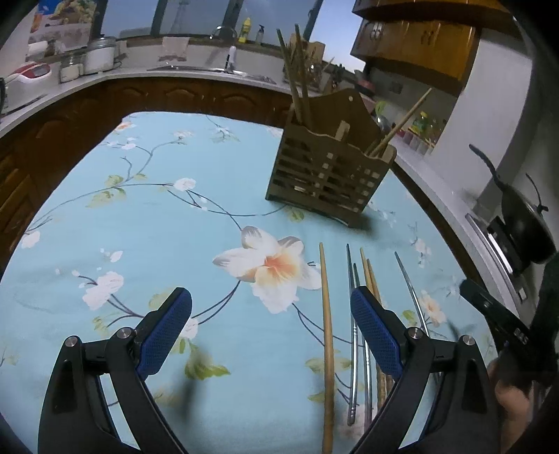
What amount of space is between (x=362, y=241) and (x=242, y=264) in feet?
0.607

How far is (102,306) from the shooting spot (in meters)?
0.139

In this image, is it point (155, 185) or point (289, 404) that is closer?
point (289, 404)

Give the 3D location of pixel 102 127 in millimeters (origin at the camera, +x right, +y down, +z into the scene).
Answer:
(-1066, -652, 952)

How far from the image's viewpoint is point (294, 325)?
7.26 inches

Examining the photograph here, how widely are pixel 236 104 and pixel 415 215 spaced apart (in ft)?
3.601

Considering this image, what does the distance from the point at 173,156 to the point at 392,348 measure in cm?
37.9

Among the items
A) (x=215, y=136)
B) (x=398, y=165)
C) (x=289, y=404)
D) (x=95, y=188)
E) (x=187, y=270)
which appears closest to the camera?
(x=289, y=404)

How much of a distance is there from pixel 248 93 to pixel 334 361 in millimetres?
1272

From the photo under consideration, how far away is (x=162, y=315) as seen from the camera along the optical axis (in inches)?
3.18

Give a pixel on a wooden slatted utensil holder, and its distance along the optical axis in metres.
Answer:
(330, 175), 0.269 metres

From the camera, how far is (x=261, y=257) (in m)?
0.231

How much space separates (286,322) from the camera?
7.26 inches

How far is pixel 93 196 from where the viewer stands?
21.8cm

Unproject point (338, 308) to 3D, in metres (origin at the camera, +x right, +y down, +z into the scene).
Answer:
(0.073, 0.083, 0.208)

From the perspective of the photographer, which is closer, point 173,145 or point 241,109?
point 173,145

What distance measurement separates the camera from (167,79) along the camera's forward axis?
2.969 ft

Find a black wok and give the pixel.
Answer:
(524, 220)

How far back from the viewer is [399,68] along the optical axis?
95.0cm
